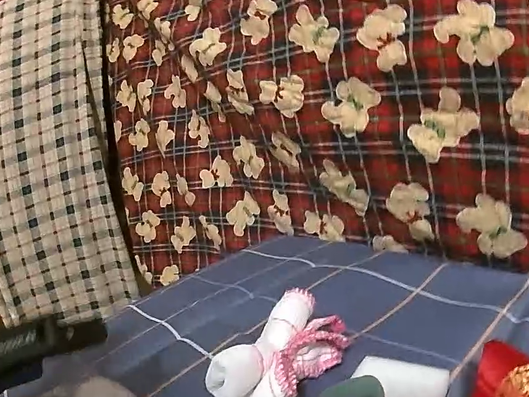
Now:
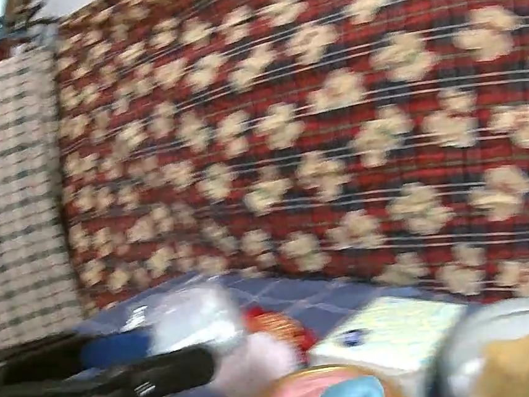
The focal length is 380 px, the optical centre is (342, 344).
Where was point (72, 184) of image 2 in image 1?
[121, 118]
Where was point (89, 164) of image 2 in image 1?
[143, 93]
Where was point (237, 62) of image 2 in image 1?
out of view
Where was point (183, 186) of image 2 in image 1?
[287, 112]
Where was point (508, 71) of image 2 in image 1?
out of view
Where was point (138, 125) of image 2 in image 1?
[215, 33]
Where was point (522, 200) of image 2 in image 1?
out of view
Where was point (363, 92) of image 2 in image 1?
out of view
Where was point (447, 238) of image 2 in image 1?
out of view
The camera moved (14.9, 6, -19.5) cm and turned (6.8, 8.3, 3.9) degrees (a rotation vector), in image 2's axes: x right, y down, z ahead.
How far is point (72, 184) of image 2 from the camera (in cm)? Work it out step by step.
In image 1: (121, 118)
Lens distortion: too large to triangulate
Depth ≈ 80.0 cm
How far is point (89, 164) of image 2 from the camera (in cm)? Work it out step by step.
In image 1: (143, 93)
Lens distortion: too large to triangulate
Depth ≈ 75.4 cm
